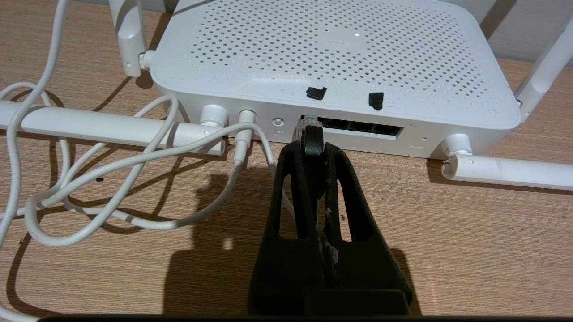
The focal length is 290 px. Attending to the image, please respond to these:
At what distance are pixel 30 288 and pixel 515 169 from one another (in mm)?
230

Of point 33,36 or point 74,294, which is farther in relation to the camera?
point 33,36

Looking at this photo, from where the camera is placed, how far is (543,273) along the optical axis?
0.476 ft

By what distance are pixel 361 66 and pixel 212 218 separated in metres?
0.113

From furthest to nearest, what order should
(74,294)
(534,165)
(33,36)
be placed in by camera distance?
(33,36), (534,165), (74,294)

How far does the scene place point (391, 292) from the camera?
6.3 cm

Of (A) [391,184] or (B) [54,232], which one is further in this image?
(A) [391,184]

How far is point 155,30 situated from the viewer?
0.691 feet

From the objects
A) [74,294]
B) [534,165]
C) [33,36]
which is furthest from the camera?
[33,36]

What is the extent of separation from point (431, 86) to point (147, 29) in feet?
0.645

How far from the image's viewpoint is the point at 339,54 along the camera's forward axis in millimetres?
161

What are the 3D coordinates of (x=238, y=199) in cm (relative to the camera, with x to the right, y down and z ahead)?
(-2.4, 1.8, 14.9)

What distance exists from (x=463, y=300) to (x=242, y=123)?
0.440 ft

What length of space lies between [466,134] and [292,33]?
0.364ft

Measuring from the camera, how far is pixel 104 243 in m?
0.132

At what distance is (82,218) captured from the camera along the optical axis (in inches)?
5.37

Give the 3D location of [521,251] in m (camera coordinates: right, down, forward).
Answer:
(0.125, 0.046, 0.150)

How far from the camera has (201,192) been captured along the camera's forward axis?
0.150 metres

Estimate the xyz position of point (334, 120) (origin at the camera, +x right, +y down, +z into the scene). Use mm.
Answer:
(27, -23, 155)

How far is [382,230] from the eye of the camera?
0.489 feet

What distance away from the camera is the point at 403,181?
0.543 feet

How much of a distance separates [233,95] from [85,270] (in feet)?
0.337
